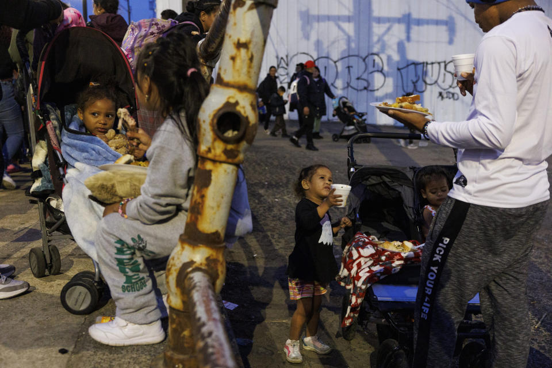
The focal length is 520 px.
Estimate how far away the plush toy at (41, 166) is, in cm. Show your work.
Endpoints: (39, 140), (43, 191)
Real span ≈ 35.5 cm
Span in the image = √((43 − 39)² + (191 − 140)²) = 51 px
Depth = focal length × real span / span in the image = 520 × 35.5 / 51 = 362.0 cm
